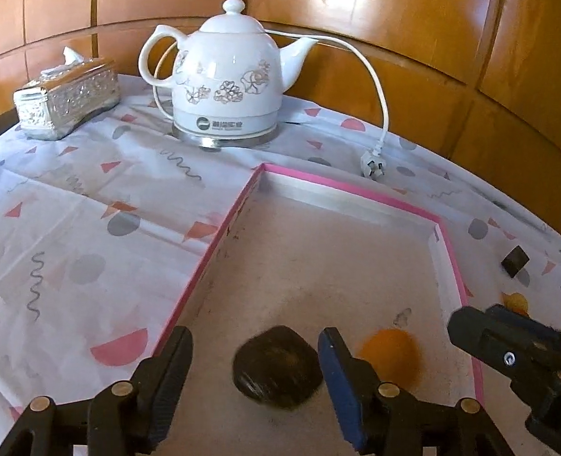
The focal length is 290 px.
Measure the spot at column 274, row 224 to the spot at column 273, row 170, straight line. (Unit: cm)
5.7 cm.
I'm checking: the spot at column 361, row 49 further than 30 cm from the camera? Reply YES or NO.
YES.
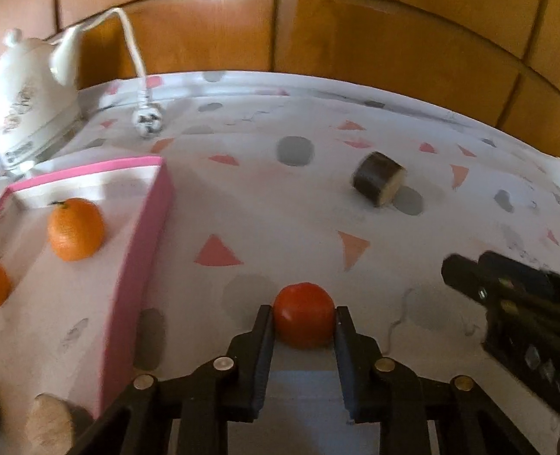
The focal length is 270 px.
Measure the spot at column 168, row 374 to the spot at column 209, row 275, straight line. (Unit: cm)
5.7 cm.
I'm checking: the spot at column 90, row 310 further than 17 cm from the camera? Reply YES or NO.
NO.
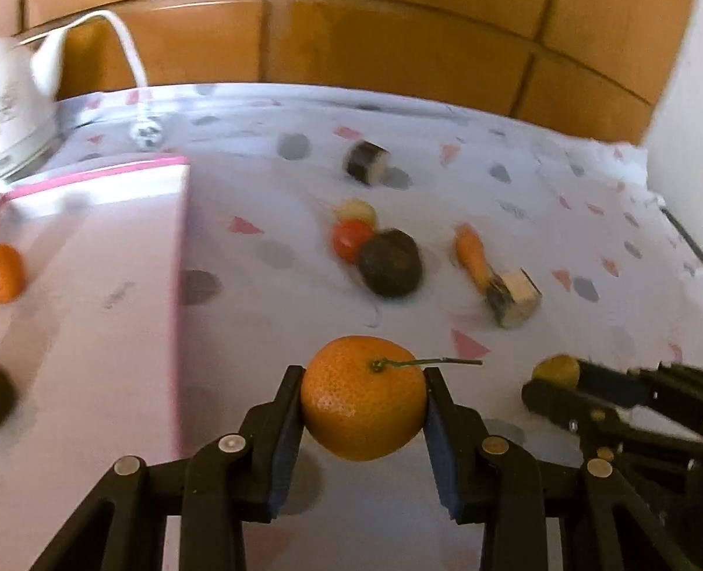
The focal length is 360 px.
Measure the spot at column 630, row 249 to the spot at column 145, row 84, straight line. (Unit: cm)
56.9 cm.
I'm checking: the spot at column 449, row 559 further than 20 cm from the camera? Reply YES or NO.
NO.
